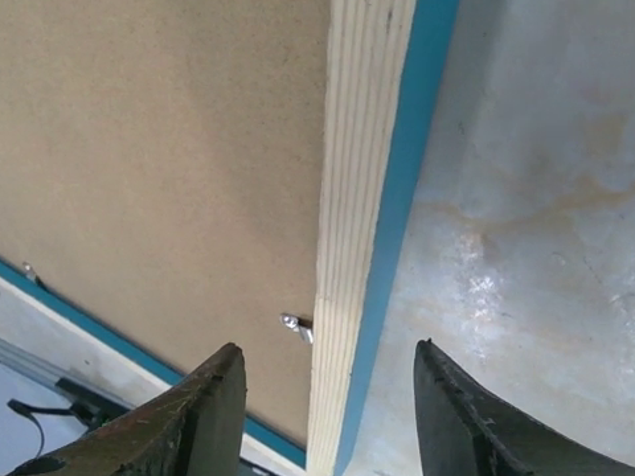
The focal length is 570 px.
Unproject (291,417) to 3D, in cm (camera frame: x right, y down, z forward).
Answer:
(-1.3, 9.2, 28.9)

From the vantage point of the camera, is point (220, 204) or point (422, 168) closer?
point (422, 168)

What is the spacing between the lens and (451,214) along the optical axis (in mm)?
137

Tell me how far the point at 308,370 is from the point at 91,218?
11.8 cm

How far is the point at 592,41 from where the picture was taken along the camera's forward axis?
0.309ft

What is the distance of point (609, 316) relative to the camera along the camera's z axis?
13.0cm

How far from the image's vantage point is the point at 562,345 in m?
0.14

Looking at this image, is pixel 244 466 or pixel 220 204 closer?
pixel 220 204

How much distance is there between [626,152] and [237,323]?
181mm

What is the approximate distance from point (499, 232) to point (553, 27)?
5.0 cm

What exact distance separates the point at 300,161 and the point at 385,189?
3.4 centimetres

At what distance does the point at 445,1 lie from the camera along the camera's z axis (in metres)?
0.10

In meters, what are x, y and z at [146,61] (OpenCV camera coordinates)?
(-0.047, -0.049, 0.164)

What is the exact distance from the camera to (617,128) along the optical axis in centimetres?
10.1

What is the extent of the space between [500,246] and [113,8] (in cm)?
11.7

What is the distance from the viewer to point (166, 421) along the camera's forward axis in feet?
0.30

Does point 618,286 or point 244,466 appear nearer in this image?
point 618,286

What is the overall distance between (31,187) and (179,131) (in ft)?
0.45

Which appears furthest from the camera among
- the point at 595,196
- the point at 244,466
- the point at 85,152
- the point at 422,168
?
the point at 244,466

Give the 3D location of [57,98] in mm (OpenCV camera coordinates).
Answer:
(-90, -48, 206)

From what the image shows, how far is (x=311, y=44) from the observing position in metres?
0.13

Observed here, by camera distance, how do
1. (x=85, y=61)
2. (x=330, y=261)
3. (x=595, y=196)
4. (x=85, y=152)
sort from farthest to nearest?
1. (x=85, y=152)
2. (x=85, y=61)
3. (x=330, y=261)
4. (x=595, y=196)

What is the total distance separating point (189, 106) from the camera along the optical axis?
0.543ft
